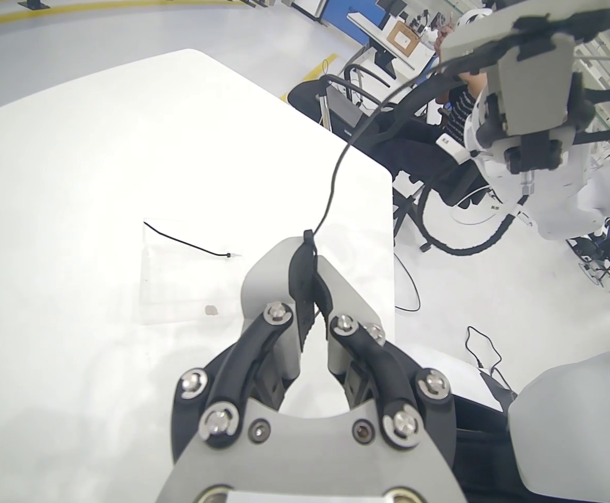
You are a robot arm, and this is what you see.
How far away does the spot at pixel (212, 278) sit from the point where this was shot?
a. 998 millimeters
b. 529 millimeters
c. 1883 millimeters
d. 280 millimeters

d. 280 millimeters

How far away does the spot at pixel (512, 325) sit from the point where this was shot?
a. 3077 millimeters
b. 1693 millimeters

b. 1693 millimeters

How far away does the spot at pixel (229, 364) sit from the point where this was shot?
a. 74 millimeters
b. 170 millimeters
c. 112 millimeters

a. 74 millimeters

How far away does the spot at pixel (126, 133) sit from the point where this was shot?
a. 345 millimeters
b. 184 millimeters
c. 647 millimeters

a. 345 millimeters

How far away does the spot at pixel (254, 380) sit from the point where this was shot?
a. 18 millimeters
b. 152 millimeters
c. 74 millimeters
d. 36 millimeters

c. 74 millimeters

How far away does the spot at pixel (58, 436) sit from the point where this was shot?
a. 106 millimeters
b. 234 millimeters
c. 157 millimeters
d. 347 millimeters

c. 157 millimeters

